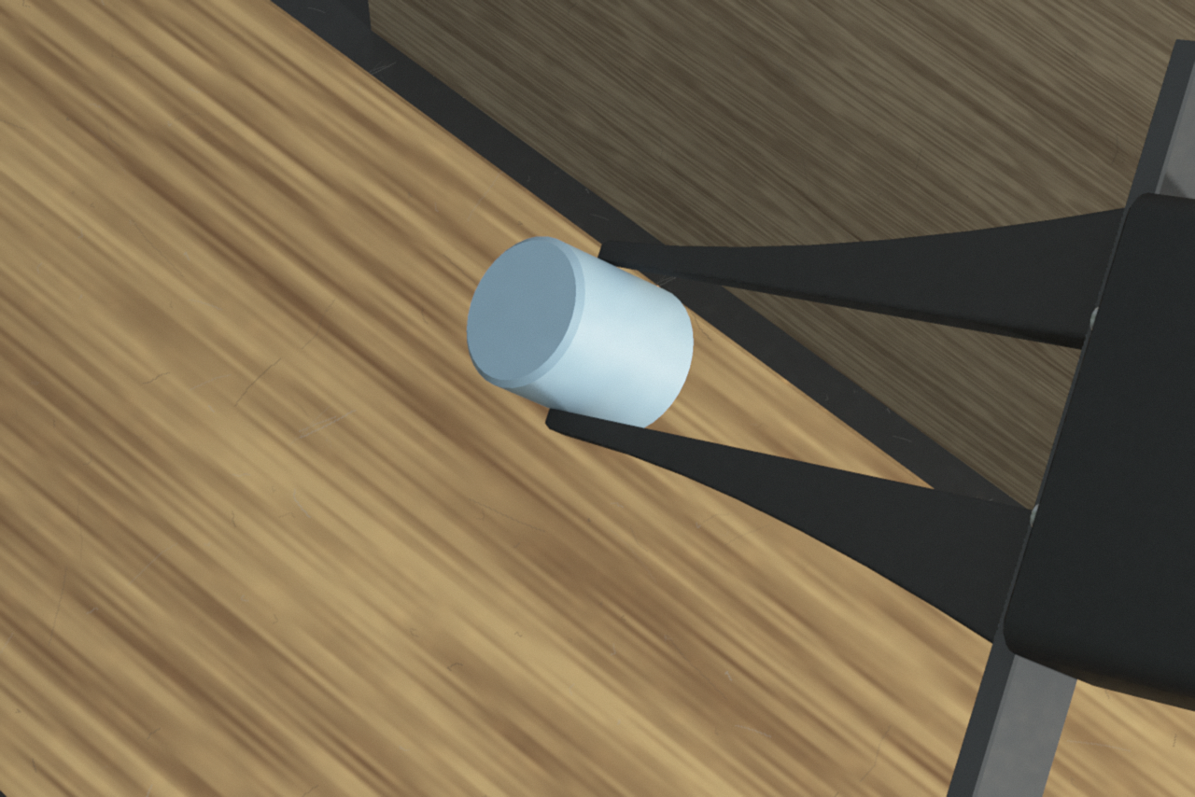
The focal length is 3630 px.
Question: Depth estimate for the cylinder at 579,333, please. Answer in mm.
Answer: 673 mm from the camera.

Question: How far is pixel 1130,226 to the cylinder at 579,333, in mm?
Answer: 121 mm

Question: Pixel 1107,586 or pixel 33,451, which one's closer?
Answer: It's pixel 1107,586.

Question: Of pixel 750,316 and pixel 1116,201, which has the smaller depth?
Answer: Pixel 1116,201 is nearer the lens.

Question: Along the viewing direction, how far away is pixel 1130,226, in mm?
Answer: About 594 mm.

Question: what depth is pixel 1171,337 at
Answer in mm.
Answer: I'd say 582 mm.

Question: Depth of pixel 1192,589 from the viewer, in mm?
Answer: Its depth is about 565 mm.

